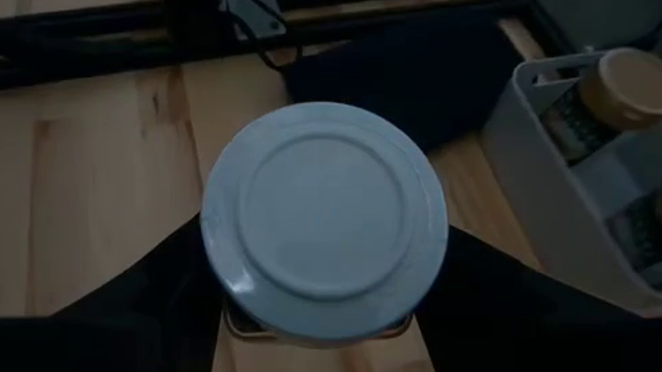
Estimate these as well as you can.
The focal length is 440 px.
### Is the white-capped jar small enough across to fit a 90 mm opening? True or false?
True.

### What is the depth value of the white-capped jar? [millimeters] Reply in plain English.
Approximately 79 mm.

